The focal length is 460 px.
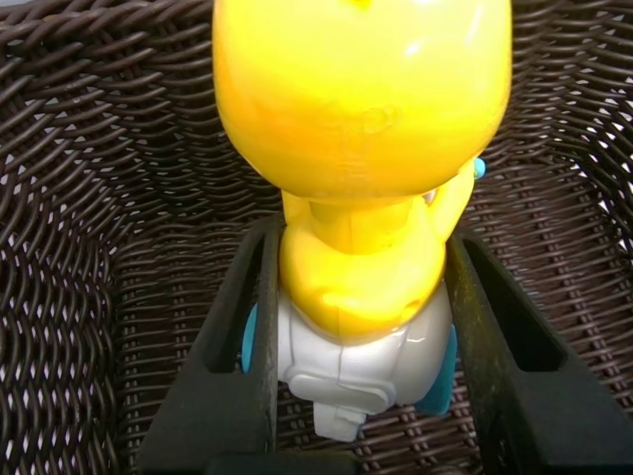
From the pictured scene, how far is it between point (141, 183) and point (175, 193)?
0.049 ft

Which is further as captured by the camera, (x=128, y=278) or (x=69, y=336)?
(x=128, y=278)

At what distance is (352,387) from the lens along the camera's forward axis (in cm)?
14.4

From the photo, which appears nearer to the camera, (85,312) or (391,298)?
(391,298)

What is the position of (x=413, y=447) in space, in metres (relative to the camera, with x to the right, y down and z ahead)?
(0.039, 0.084, 0.181)

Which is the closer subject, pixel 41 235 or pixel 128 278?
pixel 41 235

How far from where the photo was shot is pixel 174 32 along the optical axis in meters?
0.15

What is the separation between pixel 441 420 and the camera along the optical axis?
0.602 ft

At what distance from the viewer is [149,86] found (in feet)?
0.53

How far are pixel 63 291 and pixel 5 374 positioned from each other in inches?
1.61

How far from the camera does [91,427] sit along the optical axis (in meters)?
0.17

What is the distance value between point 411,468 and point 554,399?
99mm

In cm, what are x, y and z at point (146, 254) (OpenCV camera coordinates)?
(-7.8, 0.8, 21.1)

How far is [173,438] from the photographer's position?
92mm

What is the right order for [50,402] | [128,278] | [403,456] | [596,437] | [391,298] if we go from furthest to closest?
[128,278] > [403,456] > [50,402] > [391,298] > [596,437]

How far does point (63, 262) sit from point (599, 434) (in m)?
0.18

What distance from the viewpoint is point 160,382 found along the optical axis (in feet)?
0.61

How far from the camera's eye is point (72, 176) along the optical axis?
0.18 meters

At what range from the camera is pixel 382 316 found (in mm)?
131

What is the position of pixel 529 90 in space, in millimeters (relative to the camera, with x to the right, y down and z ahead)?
(92, -63, 197)

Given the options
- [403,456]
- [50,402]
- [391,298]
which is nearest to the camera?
[391,298]

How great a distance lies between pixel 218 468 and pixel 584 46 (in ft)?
0.65

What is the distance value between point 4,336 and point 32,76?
0.275 feet
